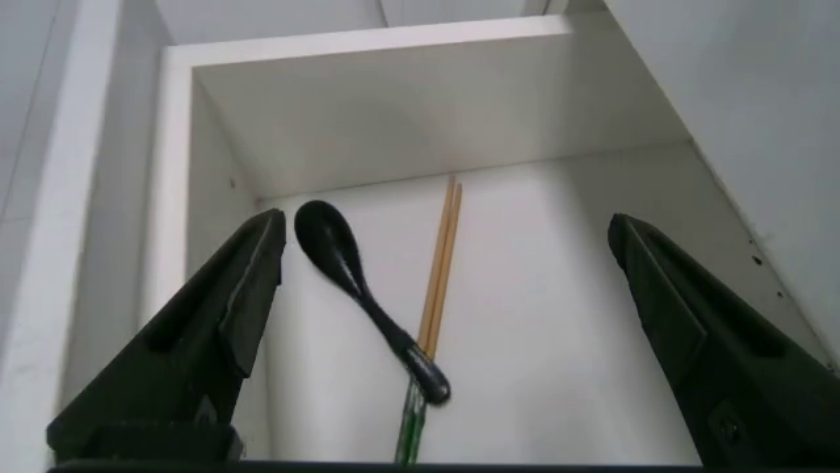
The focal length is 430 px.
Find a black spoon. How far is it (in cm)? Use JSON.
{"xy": [322, 229], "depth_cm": 32.8}
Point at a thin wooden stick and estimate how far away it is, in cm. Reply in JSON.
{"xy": [456, 208], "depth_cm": 36.4}
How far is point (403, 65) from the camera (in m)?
0.278
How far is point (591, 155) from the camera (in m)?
0.403
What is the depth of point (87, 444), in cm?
6.0
